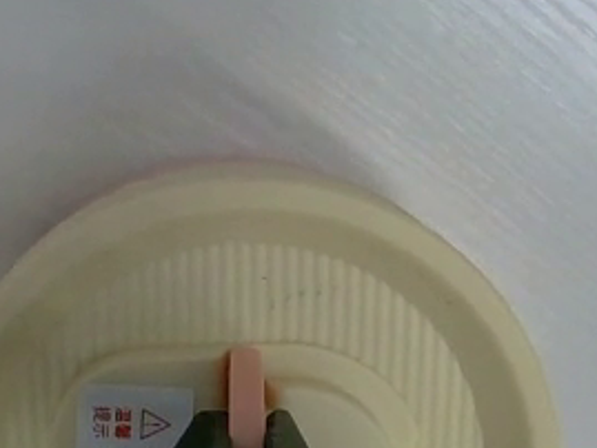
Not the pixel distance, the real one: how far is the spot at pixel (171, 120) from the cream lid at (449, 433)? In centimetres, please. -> About 9.4 cm
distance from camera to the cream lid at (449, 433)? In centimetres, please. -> About 15.6 cm
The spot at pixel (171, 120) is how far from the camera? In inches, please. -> About 7.9 in
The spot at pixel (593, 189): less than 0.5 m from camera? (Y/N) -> Y
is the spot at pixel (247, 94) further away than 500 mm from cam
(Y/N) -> N
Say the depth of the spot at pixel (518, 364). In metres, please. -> About 0.152 m
